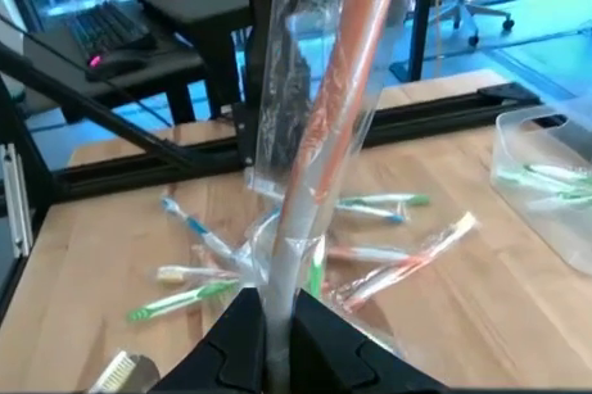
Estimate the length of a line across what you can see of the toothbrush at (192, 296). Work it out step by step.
Real size ~ 12.3 cm
Endpoints: (127, 318), (238, 281)
Size in pixels = sqrt((238 - 127)**2 + (318 - 281)**2) = 117 px
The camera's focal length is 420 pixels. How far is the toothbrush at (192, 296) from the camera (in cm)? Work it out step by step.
Depth = focal length * real size / size in pixels = 420 * 12.3 / 117 = 44.2 cm
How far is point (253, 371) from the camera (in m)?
0.063
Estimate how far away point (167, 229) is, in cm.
53.6
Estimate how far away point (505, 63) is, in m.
2.674
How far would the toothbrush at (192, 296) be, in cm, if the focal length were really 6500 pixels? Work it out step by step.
Depth = focal length * real size / size in pixels = 6500 * 12.3 / 117 = 683.3 cm
